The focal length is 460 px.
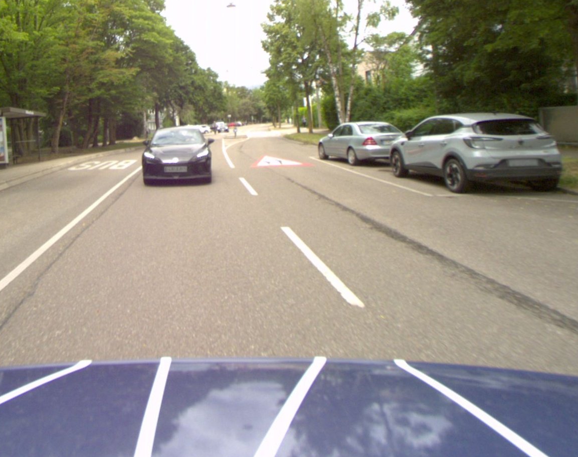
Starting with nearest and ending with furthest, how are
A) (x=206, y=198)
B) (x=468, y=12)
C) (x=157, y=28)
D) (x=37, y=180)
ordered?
(x=206, y=198)
(x=468, y=12)
(x=37, y=180)
(x=157, y=28)

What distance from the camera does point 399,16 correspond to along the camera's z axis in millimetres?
25025

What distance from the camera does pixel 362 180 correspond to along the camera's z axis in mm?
13407

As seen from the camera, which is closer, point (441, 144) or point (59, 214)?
point (59, 214)

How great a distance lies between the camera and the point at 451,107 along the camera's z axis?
21696 mm

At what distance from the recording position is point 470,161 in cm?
967

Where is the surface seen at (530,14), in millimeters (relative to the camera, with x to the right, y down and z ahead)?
(6119, -5655, 13101)

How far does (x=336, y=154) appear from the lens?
1669cm

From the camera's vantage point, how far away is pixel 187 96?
177 ft

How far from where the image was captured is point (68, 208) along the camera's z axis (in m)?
8.94

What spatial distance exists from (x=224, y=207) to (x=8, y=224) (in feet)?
13.6

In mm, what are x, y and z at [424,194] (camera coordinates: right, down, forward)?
(2749, -801, 11029)

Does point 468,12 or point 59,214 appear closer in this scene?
point 59,214

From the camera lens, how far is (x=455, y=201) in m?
10.2

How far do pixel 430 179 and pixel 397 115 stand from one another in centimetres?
1880

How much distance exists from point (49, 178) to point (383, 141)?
10.7 metres

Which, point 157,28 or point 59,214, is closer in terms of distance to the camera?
point 59,214

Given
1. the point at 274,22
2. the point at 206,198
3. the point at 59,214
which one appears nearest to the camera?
the point at 59,214

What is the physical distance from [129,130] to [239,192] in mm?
57391

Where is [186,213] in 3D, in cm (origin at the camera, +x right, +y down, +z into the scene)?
(-197, -23, 867)

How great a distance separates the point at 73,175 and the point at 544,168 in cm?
1267

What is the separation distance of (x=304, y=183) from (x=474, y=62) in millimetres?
10161

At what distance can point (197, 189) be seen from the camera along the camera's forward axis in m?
11.8
